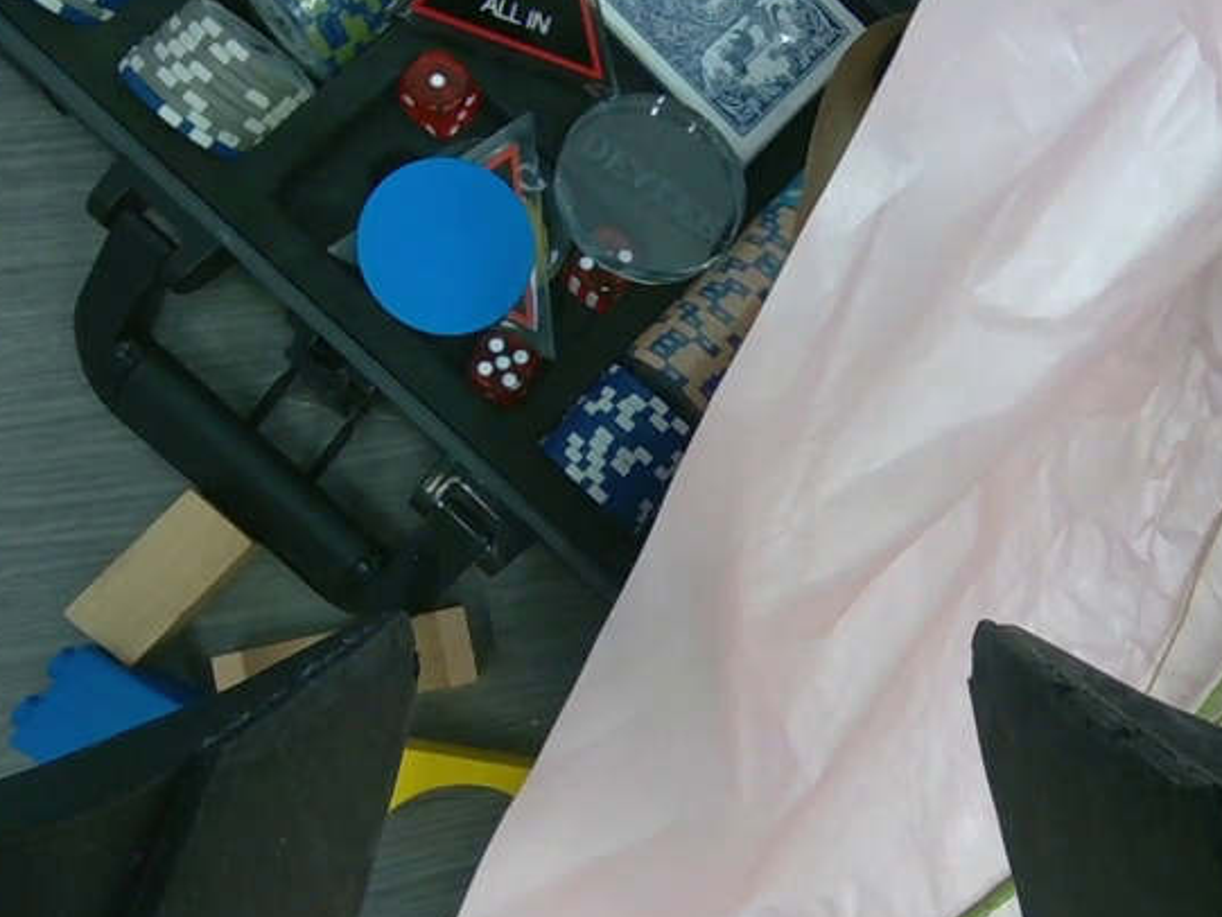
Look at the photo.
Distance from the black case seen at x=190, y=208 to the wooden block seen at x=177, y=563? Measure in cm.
approximately 10.2 centimetres
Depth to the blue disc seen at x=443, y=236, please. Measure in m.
approximately 0.278 metres
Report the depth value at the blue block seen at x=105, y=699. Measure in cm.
approximately 27.6 centimetres
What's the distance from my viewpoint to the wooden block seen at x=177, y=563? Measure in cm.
approximately 28.8 centimetres
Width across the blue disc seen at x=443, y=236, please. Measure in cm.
approximately 5.0 centimetres
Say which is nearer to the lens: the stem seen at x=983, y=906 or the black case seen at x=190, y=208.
the black case
